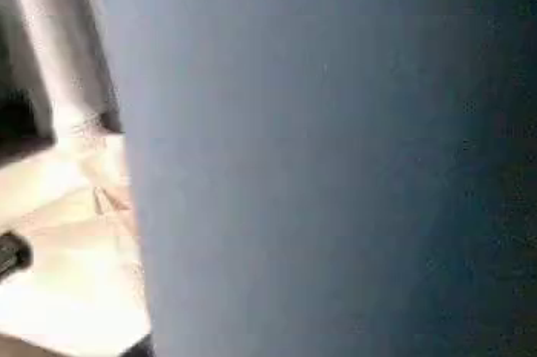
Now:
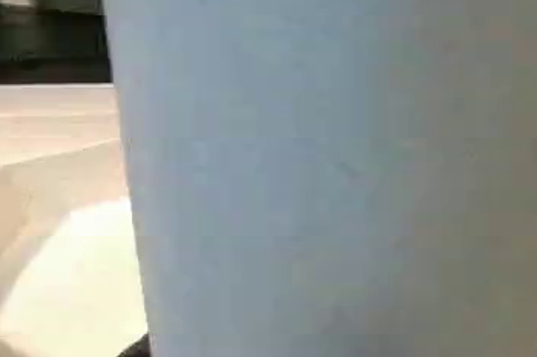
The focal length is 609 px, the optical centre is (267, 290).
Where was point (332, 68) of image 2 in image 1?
out of view
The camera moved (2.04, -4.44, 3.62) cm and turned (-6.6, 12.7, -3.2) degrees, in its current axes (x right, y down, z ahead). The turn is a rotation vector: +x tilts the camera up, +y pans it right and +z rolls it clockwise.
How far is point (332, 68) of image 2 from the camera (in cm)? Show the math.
In image 1: out of view, so can't triangulate
Depth by eye ≈ 4.2 cm
